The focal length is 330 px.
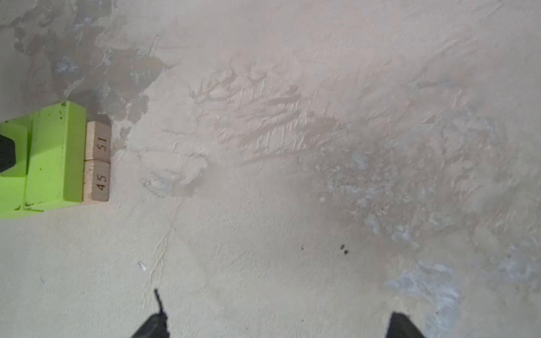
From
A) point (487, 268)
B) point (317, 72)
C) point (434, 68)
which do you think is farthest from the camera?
point (317, 72)

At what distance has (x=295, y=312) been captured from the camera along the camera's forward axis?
175mm

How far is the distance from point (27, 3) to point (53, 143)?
16.6 centimetres

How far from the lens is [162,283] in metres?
0.201

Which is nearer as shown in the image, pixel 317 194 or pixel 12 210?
pixel 317 194

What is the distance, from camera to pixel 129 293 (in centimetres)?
20.7

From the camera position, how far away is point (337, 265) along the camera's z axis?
6.78 inches

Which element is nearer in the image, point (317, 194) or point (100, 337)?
point (317, 194)

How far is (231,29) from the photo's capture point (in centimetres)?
21.8

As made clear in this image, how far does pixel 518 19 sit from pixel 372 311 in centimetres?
15.8

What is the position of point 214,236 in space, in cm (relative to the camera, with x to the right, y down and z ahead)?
(-3.2, 3.6, 19.6)

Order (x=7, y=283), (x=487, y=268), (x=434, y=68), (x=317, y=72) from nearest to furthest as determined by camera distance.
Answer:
1. (x=487, y=268)
2. (x=434, y=68)
3. (x=317, y=72)
4. (x=7, y=283)

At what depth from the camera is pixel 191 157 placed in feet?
0.690

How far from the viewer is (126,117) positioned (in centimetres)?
23.2

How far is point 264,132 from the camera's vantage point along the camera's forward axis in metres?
0.198

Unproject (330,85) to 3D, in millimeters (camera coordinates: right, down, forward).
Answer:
(35, -46, 190)

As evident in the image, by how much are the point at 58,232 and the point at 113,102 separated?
9.2cm

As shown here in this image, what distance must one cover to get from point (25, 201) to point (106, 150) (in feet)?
0.172

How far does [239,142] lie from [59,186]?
4.30 inches

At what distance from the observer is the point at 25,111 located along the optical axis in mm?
265

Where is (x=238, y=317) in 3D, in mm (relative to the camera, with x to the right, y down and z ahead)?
(-17, 74, 184)

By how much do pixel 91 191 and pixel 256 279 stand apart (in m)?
0.116

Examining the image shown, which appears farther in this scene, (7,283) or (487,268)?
(7,283)
